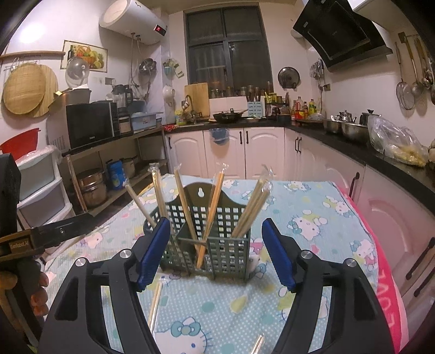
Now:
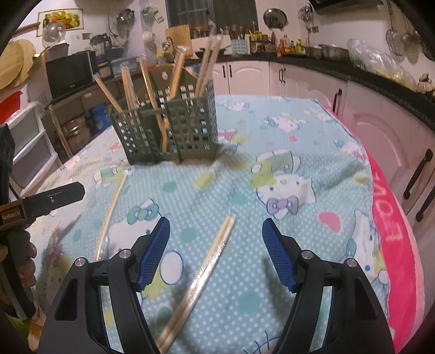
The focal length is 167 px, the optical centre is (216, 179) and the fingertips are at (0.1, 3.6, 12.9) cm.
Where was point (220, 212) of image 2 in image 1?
[253, 332]
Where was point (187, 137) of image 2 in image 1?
[224, 264]
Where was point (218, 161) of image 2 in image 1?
[251, 284]
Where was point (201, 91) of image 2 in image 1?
[240, 234]
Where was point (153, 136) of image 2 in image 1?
[189, 257]
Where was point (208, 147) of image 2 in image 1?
[242, 272]
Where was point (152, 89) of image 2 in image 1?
[187, 207]
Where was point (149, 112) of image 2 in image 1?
[188, 241]
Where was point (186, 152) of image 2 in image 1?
[220, 273]
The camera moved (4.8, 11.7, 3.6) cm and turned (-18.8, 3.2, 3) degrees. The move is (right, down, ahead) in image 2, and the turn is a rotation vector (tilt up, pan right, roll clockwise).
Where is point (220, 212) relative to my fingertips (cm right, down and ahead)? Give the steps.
In image 1: (253, 332)
Lens distortion: too large to triangulate
Depth by eye ≈ 19.2 cm
Right of the camera = (x − centre x) × depth ÷ focal length = (220 − 216) × 19.2 ÷ 167 = 0.5 cm
Down from the camera = (y − centre y) × depth ÷ focal length = (212 − 179) × 19.2 ÷ 167 = 3.8 cm
From the fingertips = (right, down, depth) − fingertips = (0.5, 3.8, 19.2) − (0.1, 3.6, 12.9) = (0.4, 0.2, 6.3) cm
Is that point where the fingertips would close? no
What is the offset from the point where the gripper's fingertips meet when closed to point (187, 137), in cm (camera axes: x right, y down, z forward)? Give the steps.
In image 1: (224, 264)
Lens distortion: too large to triangulate
Depth by eye ≈ 25.3 cm
Right of the camera ≈ -4.5 cm
Down from the camera ≈ -6.5 cm
From the fingertips = (right, down, depth) − fingertips = (-4.5, -6.5, 25.3) − (0.1, 3.6, 12.9) = (-4.6, -10.1, 12.4) cm
Is that point where the fingertips would close? no
